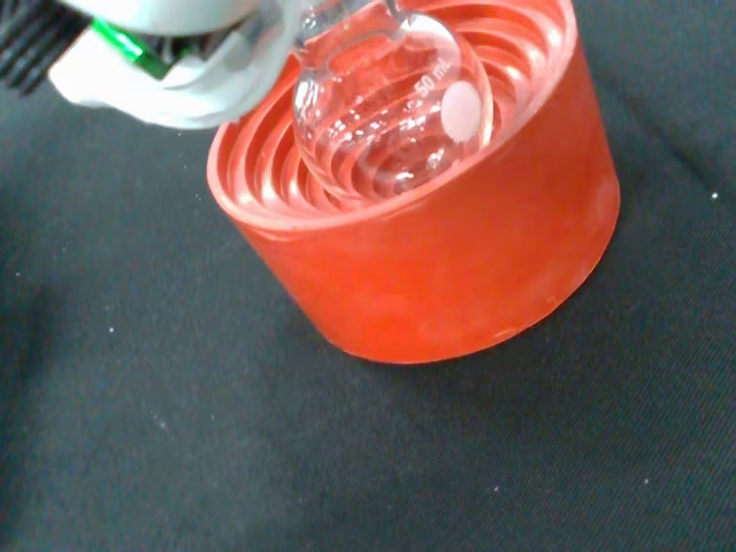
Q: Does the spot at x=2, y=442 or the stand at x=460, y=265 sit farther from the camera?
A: The spot at x=2, y=442.
